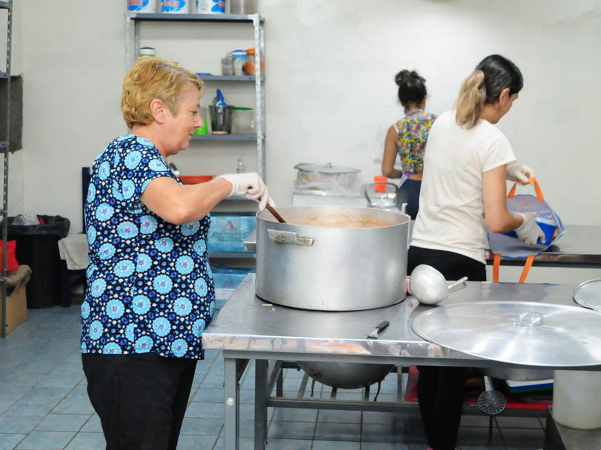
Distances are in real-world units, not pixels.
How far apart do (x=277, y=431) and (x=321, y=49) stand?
111 inches

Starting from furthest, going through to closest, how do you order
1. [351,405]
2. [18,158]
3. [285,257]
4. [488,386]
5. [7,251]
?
[18,158] > [7,251] > [488,386] > [351,405] > [285,257]

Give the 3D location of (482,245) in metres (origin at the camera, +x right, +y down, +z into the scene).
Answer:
(0.62, 0.07, 2.53)

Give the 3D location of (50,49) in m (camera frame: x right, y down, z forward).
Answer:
(-1.73, -1.22, 5.15)

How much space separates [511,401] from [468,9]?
3066mm

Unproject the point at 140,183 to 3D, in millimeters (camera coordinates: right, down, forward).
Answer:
(-370, -96, 1723)

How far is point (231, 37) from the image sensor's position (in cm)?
507

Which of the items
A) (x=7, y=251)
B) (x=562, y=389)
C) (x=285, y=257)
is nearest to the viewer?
(x=285, y=257)

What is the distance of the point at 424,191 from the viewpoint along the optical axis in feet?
8.44

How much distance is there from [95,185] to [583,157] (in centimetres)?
412

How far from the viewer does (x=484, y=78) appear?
8.07ft

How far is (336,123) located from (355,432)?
255cm

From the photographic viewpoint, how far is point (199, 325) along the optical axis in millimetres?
1848

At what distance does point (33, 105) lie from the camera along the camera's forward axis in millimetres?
5220

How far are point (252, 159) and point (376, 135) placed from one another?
88 centimetres

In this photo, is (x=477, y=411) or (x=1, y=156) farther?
(x=1, y=156)

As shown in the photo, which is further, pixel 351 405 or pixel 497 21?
pixel 497 21

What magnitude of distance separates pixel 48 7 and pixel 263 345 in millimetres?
4129

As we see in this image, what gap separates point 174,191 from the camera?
169 cm

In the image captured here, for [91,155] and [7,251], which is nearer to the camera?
[7,251]

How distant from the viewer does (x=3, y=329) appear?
4347 millimetres

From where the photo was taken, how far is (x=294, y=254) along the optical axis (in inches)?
72.7

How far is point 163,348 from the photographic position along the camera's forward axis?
1.81m
